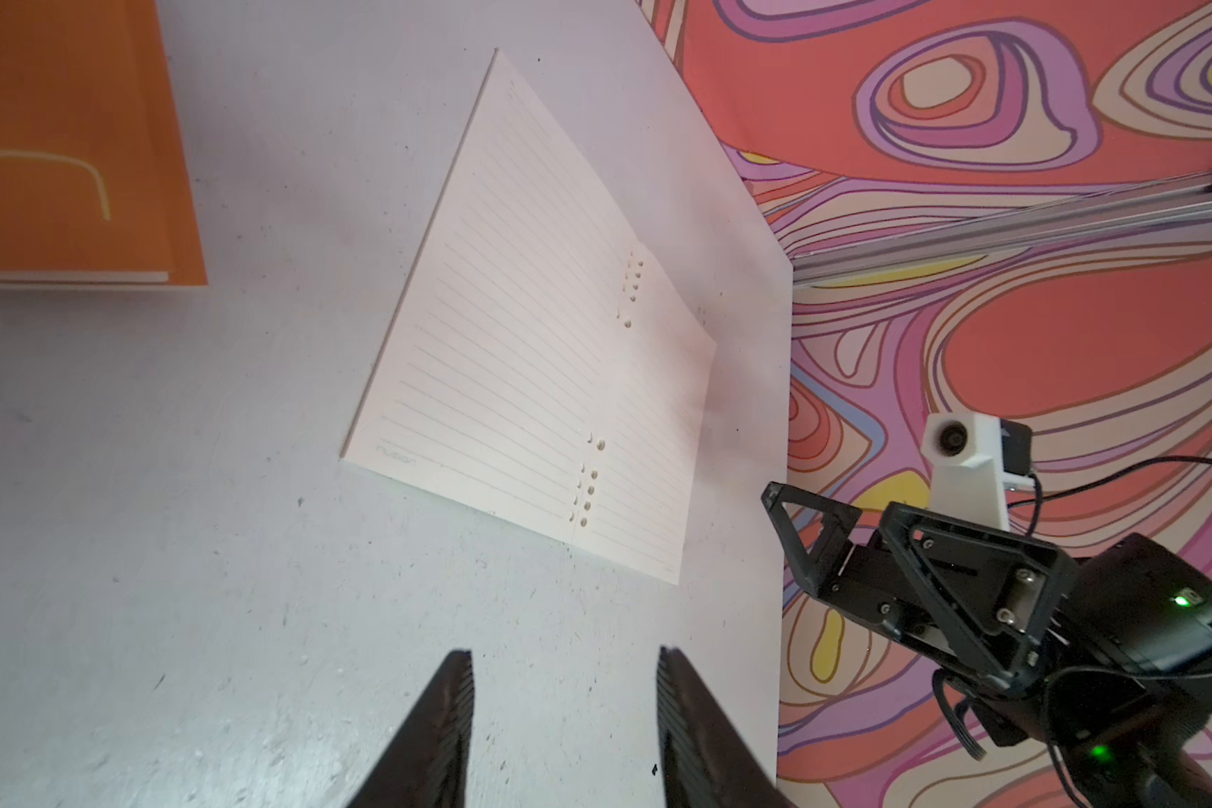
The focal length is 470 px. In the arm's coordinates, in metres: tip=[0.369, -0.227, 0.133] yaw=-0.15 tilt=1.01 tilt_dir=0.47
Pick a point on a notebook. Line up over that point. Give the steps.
Notebook: pixel (533, 405)
Going straight down, the gripper lands at: (304, 574)
Gap right in the picture ≈ 0.114 m
Gap up in the picture ≈ 0.062 m
Picture right, in the arm's axes = (cos(yaw), sin(yaw)) = (cos(-0.15), sin(-0.15)) = (0.989, -0.149)
Picture up, in the arm's axes = (-sin(yaw), cos(yaw)) = (0.149, 0.989)
Move = gap right × picture right + gap up × picture up = 0.114 × (0.989, -0.149) + 0.062 × (0.149, 0.989) = (0.122, 0.044) m
Goal = tip + move = (0.369, -0.227) + (0.122, 0.044) = (0.491, -0.183) m
Distance to move = √(0.122² + 0.044²) = 0.130 m
Lined up to begin with (within 0.02 m)? 0.130 ≥ 0.02, so no
